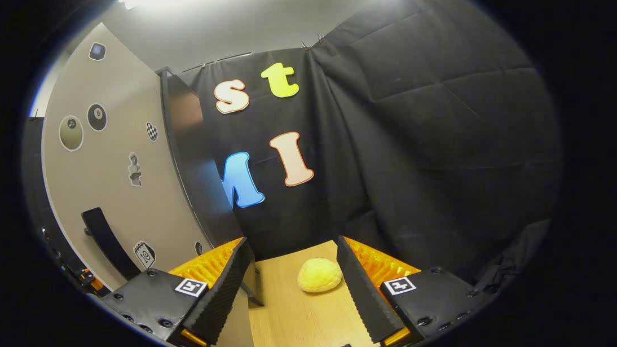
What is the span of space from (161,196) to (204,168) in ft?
0.81

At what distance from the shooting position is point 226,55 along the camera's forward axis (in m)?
0.81

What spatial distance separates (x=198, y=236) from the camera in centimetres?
34.1

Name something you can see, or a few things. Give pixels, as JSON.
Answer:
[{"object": "light wooden tabletop", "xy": [302, 314]}, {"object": "pale grey ceiling", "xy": [223, 21]}]

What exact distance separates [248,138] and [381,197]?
2.354 ft

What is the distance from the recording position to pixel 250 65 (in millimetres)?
840

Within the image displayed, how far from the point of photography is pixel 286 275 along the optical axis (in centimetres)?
71.8

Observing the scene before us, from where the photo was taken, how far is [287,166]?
34.82 inches

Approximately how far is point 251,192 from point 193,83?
0.76m

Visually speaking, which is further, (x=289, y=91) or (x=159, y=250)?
(x=289, y=91)

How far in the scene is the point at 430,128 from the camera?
549 mm

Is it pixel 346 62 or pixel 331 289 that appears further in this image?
pixel 346 62

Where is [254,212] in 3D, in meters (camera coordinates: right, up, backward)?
(-0.266, -0.222, -0.843)

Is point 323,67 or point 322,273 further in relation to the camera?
point 323,67

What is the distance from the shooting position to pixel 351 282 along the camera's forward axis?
0.330 ft

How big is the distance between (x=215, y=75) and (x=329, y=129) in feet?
2.41

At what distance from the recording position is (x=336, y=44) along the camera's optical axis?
0.75 m

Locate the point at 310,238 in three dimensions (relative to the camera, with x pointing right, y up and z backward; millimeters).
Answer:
(17, -406, -925)
